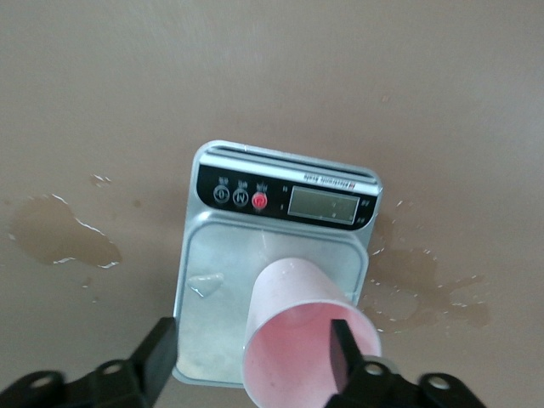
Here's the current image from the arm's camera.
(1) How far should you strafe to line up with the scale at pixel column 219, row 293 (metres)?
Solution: Looks like 0.032 m to the left.
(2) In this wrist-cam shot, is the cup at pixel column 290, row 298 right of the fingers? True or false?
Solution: true
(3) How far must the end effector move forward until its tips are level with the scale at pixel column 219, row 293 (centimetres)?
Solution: Roughly 9.1 cm.
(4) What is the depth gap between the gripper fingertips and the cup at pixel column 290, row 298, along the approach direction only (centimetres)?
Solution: It's 1.4 cm.
